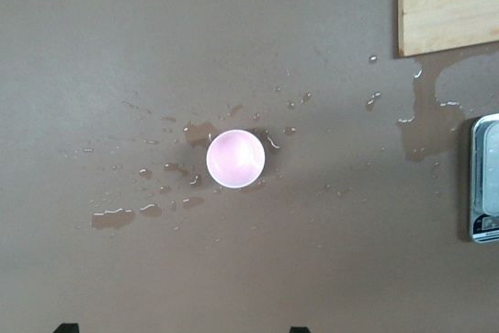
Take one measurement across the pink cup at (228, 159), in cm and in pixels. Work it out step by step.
Physical size ≈ 7.9 cm
Opposite edges: (207, 159), (264, 159)
Apparent size = 264 - 207 = 57 px
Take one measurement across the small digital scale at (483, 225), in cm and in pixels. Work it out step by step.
Physical size ≈ 20.2 cm
Opposite edges: (484, 116), (484, 242)
Apparent size = 242 - 116 = 126 px
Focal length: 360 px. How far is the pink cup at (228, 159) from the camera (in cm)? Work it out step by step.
Depth = focal length * physical size / apparent size = 360 * 7.9 / 57 = 49.9 cm
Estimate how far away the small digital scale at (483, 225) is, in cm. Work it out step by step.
Depth = focal length * physical size / apparent size = 360 * 20.2 / 126 = 57.7 cm
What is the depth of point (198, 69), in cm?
51.7
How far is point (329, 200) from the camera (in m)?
0.574
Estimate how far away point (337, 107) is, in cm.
53.3
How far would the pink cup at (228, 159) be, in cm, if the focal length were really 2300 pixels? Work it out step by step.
Depth = focal length * physical size / apparent size = 2300 * 7.9 / 57 = 318.8 cm
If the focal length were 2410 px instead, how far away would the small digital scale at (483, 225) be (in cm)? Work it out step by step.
Depth = focal length * physical size / apparent size = 2410 * 20.2 / 126 = 386.4 cm
